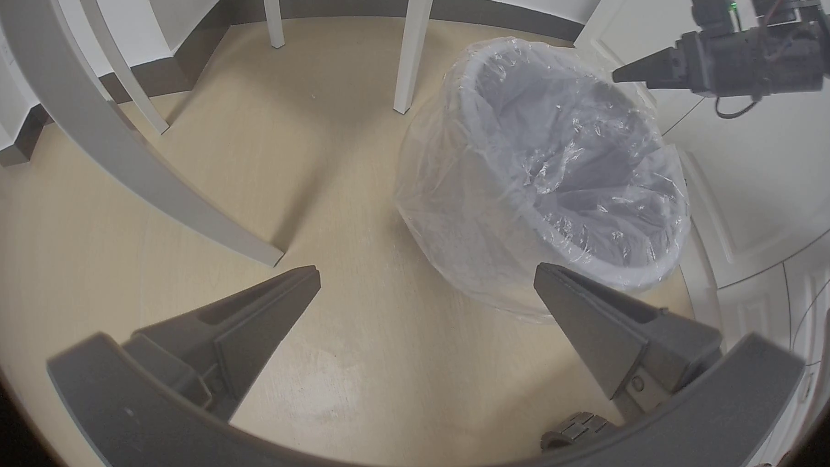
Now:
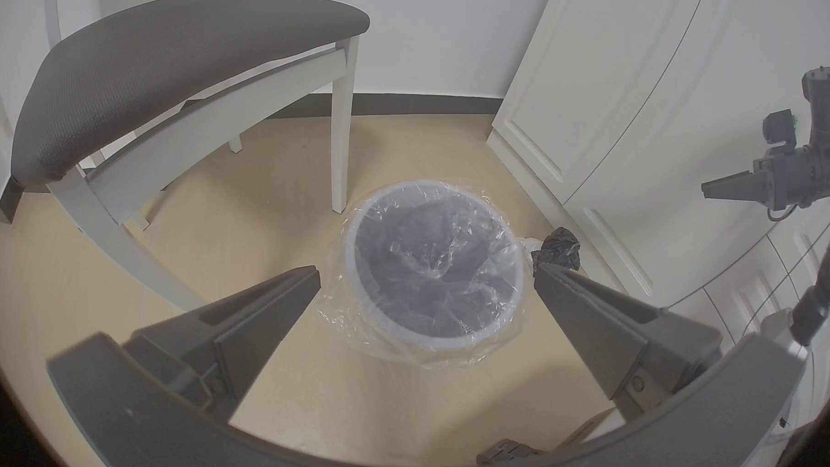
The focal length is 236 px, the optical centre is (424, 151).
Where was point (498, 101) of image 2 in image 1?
[580, 25]
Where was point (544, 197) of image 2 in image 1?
hidden
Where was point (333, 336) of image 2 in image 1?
[387, 266]
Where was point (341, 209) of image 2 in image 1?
[404, 109]
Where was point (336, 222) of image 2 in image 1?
[397, 125]
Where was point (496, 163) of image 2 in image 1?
hidden
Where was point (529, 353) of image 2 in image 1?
hidden
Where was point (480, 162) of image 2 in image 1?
hidden
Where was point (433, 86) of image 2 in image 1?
out of view
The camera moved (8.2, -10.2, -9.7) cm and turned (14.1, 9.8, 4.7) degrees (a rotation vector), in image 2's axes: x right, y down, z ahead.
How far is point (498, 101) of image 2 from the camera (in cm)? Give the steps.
Same point in image 1: (580, 25)
Lens distortion: too large to triangulate
Depth by eye: about 111.4 cm
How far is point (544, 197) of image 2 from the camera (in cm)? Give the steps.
Same point in image 1: hidden, so can't triangulate
Depth by eye: about 70.1 cm
